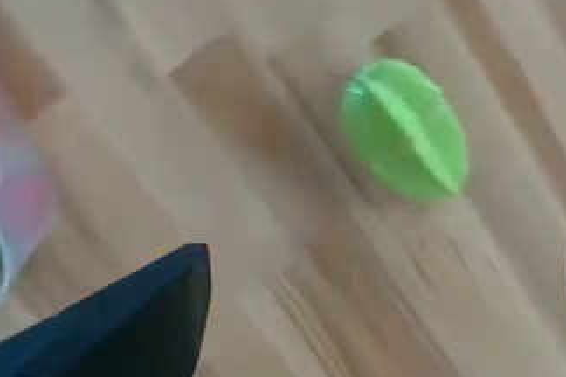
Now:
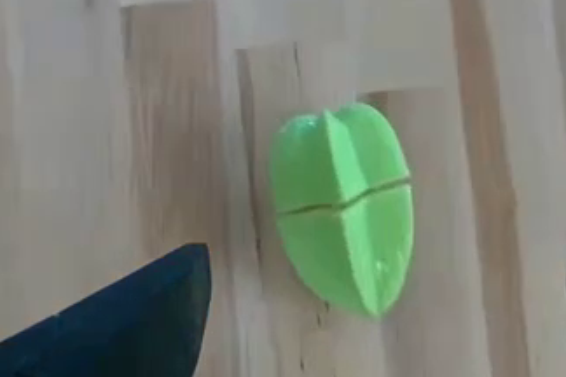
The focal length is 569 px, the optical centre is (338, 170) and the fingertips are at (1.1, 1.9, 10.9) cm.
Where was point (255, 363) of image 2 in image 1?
[392, 256]
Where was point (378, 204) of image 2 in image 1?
[431, 124]
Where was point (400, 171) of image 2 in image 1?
[433, 91]
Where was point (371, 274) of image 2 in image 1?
[447, 170]
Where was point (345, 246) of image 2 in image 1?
[424, 164]
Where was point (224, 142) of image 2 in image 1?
[295, 126]
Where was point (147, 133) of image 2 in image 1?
[238, 148]
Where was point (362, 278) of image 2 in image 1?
[443, 176]
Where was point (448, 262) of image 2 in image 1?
[488, 127]
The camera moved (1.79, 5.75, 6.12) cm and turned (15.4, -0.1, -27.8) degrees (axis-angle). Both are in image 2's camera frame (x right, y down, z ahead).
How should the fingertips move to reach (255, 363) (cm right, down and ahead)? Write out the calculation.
Same point in image 1: (392, 256)
Lens distortion: small
With the camera's turn undone = (392, 256) rotated by (-15.4, 0.1, 27.8) degrees = (309, 435)
Shift in y = 435 − 363 = 72 px
Pixels from centre = 435 − 170 = 265 px
Depth = (focal length × move down − pixels from centre × move ahead) ÷ shift = (569 × 5.75 − 265 × 6.12) ÷ 72 = (3271.75 − 1621.8) ÷ 72 = 1649.95 ÷ 72 = 22.9 cm
Right of the camera = (x − centre x) × depth ÷ focal length = (255 − 338) × 22.9 ÷ 569 = -3.3 cm
Down from the camera = (y − centre y) × depth ÷ focal length = (363 − 170) × 22.9 ÷ 569 = 7.8 cm
From the fingertips = (right, down, depth) − fingertips = (-3.3, 7.8, 22.9) − (1.1, 1.9, 10.9) = (-4.4, 5.9, 12.0) cm
Between the fingers? no
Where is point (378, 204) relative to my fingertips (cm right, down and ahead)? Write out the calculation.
Same point in image 1: (431, 124)
Lens distortion: small
With the camera's turn undone = (431, 124) rotated by (-15.4, 0.1, 27.8) degrees = (408, 323)
Shift in y = 323 − 204 = 119 px
Pixels from centre = 323 − 170 = 153 px
Depth = (focal length × move down − pixels from centre × move ahead) ÷ shift = (569 × 5.75 − 153 × 6.12) ÷ 119 = (3271.75 − 936.36) ÷ 119 = 2335.39 ÷ 119 = 19.6 cm
Right of the camera = (x − centre x) × depth ÷ focal length = (378 − 338) × 19.6 ÷ 569 = 1.4 cm
Down from the camera = (y − centre y) × depth ÷ focal length = (204 − 170) × 19.6 ÷ 569 = 1.2 cm
From the fingertips = (right, down, depth) − fingertips = (1.4, 1.2, 19.6) − (1.1, 1.9, 10.9) = (0.3, -0.7, 8.7) cm
Between the fingers? no
